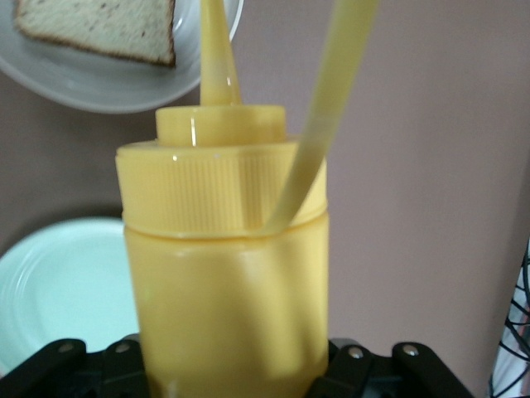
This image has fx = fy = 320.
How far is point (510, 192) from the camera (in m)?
0.386
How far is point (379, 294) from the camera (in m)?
0.388
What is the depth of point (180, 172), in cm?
6.7
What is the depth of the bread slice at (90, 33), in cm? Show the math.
Real span ≈ 10.4 cm
Edges: (23, 33), (172, 33)
Span in the image = 172 - 23 = 149 px
Depth = focal length × real span / span in the image = 320 × 10.4 / 149 = 22.3 cm
